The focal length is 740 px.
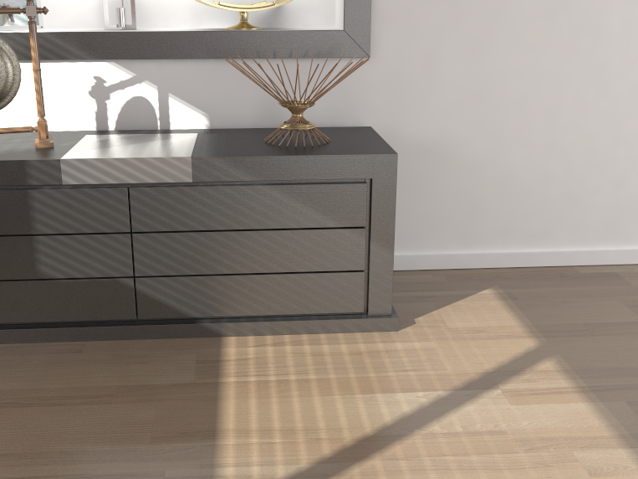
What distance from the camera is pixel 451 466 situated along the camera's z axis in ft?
5.97

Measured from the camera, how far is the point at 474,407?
6.81 ft

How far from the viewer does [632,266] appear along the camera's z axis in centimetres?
314

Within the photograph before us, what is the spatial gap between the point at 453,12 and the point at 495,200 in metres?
0.77

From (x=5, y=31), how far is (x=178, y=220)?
1.07 m

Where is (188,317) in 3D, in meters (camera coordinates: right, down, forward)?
(-0.44, 0.26, 2.48)

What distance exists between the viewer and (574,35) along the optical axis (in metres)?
2.85

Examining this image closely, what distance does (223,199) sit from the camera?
2338 millimetres

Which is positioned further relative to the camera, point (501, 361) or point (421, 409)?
point (501, 361)

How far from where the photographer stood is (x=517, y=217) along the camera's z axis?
3.07 m

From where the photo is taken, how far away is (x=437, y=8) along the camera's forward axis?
9.08 ft

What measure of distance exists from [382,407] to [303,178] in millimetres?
744

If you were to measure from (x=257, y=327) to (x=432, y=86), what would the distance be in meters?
1.16

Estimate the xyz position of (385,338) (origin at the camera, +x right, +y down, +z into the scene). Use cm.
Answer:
(22, 33, 247)

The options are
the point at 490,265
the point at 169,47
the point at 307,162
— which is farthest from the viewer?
the point at 490,265

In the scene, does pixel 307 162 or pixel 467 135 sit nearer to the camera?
pixel 307 162

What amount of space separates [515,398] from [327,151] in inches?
36.7

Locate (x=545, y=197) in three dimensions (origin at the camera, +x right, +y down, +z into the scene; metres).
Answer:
(0.92, -0.17, 3.05)

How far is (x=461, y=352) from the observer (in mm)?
2382

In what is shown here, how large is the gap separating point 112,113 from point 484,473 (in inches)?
72.2

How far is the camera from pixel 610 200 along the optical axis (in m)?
3.08

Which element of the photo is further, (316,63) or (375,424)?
(316,63)

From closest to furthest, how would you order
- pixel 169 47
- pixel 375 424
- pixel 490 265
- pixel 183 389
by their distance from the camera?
pixel 375 424 < pixel 183 389 < pixel 169 47 < pixel 490 265
